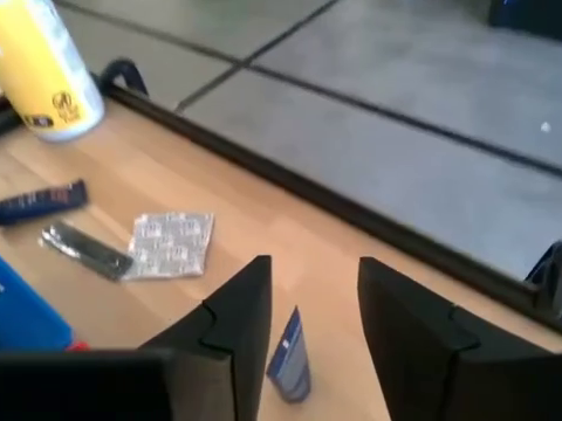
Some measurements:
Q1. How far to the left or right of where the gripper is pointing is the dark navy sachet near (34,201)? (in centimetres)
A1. 29.9cm left to line up with the dark navy sachet near (34,201).

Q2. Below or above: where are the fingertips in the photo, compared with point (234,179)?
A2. The fingertips appear below point (234,179) in the photo.

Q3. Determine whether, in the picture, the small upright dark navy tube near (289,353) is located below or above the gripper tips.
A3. In the picture, the small upright dark navy tube near (289,353) is below the gripper tips.

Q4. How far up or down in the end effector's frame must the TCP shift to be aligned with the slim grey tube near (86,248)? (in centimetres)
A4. The up/down move of the end effector in its own frame that lines it up with the slim grey tube near (86,248) is 12.9cm down.

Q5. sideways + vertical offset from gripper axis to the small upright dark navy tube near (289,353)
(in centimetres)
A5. To line the gripper up with the small upright dark navy tube near (289,353) in its own frame, it should move 0.6cm left and 11.4cm down.

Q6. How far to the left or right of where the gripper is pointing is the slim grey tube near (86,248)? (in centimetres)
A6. 22.4cm left to line up with the slim grey tube near (86,248).

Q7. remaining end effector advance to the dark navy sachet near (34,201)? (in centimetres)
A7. 31.5cm along the approach axis.

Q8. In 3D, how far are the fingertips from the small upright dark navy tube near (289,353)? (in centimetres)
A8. That's about 14.8cm.

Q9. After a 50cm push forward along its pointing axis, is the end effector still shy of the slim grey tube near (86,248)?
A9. No

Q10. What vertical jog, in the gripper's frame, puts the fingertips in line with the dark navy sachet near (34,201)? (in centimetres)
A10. The TCP, moving up or down in the gripper frame to center on the dark navy sachet near (34,201), needs to go 9.1cm down.

